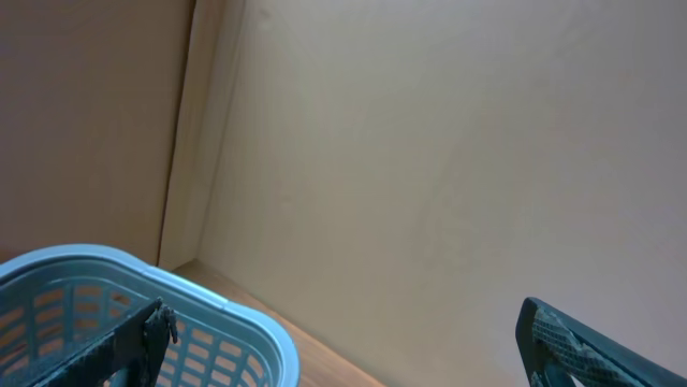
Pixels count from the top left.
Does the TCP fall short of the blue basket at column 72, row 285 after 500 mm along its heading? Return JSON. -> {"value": false}
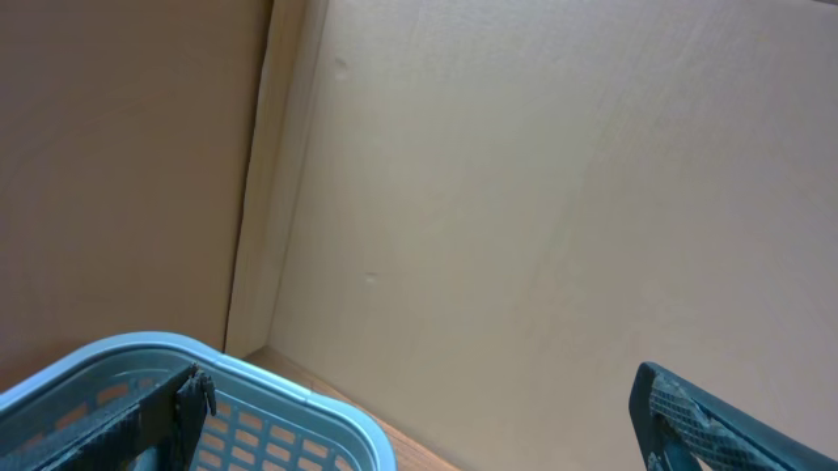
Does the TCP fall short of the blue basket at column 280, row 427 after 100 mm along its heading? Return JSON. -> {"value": true}
